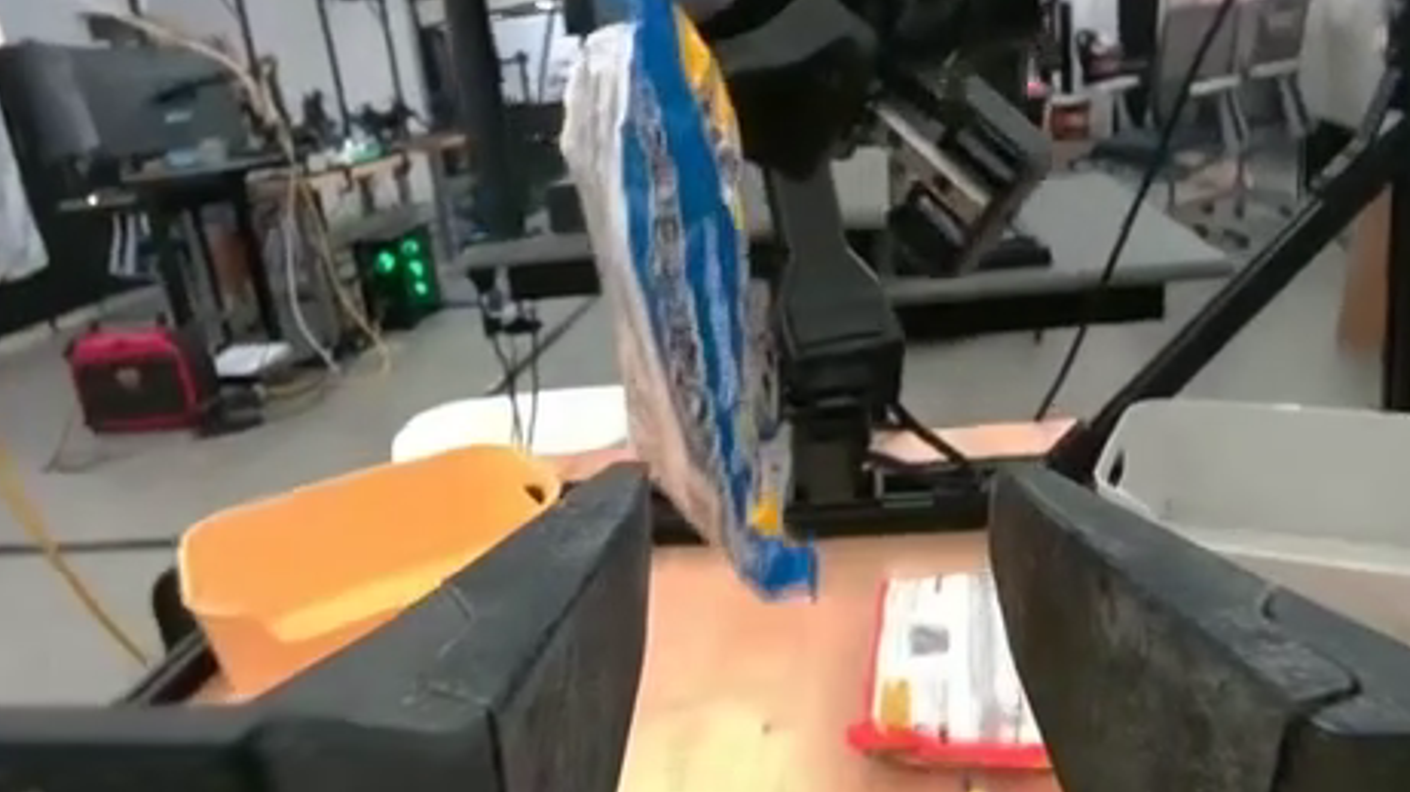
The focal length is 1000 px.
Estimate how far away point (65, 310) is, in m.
5.093
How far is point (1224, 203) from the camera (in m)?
4.515
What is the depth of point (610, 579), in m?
0.082
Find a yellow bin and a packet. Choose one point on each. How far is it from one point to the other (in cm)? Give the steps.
Yellow bin: at (310, 564), depth ≈ 61.2 cm
Packet: at (649, 142), depth ≈ 18.6 cm
Gap across the image ≈ 30.4 cm
Depth gap = 61.2 - 18.6 = 42.6 cm
Straight-line distance = √(gap across the image² + depth gap²) = √(30.4² + 42.6²) = 52.3 cm
